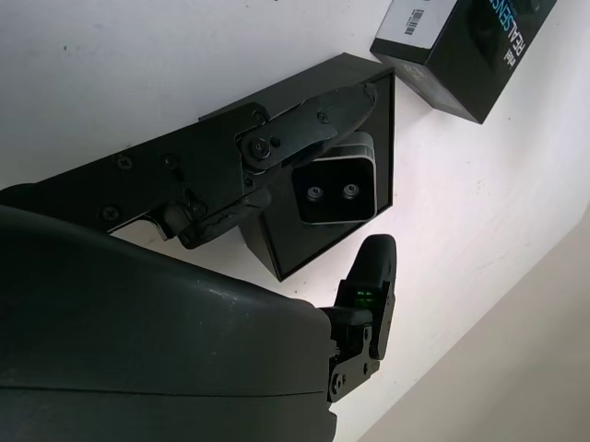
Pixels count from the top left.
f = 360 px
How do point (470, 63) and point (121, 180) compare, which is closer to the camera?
Point (121, 180).
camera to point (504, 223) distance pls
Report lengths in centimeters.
47.0 centimetres.
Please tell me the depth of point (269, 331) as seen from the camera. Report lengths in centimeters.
7.7 centimetres.
